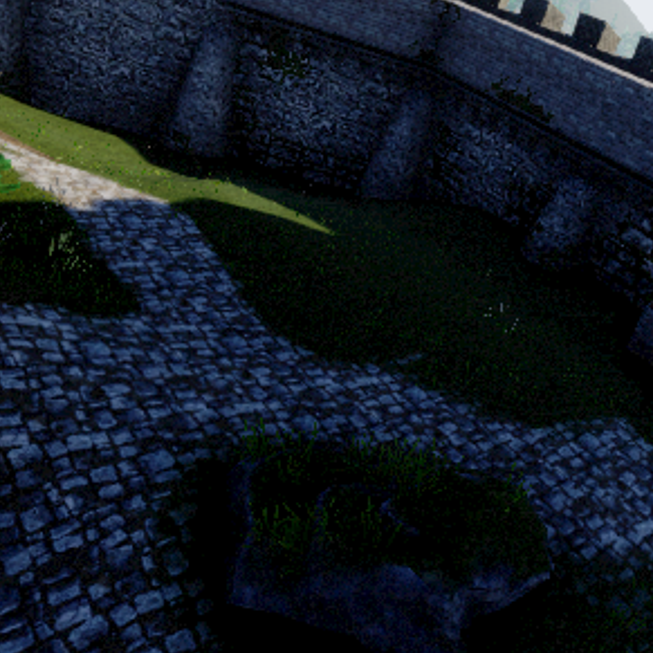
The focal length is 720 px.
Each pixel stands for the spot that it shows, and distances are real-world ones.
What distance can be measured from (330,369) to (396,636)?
653 cm

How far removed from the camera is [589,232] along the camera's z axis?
893 inches

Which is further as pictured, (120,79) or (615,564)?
(120,79)

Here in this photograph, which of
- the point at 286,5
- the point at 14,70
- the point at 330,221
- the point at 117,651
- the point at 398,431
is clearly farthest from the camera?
the point at 14,70

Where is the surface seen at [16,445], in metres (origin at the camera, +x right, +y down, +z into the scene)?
(-4.28, 1.53, 11.91)

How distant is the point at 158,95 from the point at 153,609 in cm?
2408

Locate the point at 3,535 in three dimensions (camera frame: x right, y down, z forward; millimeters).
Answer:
(-4047, 2545, 11083)

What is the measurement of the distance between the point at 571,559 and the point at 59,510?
323 inches

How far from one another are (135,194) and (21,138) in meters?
5.78

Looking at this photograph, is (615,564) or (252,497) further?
(615,564)

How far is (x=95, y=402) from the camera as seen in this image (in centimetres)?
1297

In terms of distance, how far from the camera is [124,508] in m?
11.6

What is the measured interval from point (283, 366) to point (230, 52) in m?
17.7

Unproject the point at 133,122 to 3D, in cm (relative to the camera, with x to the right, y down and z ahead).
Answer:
(-790, -873, 3107)

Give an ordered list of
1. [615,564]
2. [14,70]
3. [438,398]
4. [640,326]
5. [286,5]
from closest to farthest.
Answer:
1. [615,564]
2. [438,398]
3. [640,326]
4. [286,5]
5. [14,70]

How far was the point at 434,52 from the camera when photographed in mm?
26497

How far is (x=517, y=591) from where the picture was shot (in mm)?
10625

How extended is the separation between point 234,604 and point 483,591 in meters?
3.24

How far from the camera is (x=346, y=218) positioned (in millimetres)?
23669

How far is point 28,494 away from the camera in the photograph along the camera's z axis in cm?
1151

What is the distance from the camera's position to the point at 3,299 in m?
14.0

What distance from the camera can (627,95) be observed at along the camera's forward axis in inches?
793

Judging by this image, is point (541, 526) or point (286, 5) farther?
point (286, 5)
